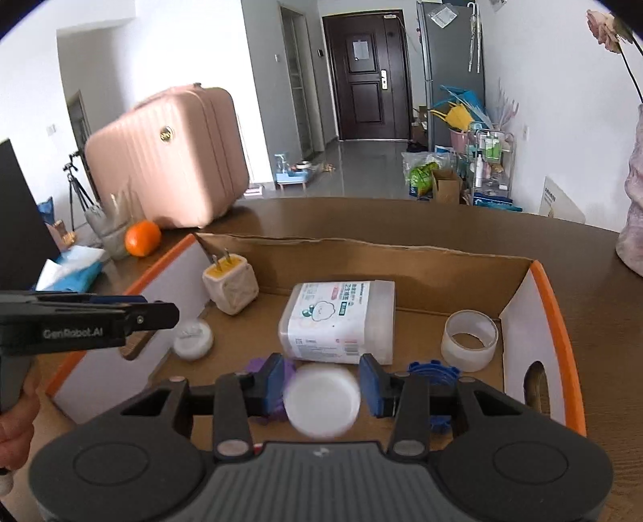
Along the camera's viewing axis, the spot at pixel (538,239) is 33 cm out.
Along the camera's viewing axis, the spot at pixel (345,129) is 414 cm out.
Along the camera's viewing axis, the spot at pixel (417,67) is 317 cm out.
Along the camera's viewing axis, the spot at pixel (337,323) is 20 cm out.
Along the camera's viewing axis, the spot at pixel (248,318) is 28 cm out.
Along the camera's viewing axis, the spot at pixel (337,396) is 13 cm out.
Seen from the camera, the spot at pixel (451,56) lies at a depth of 182 cm.
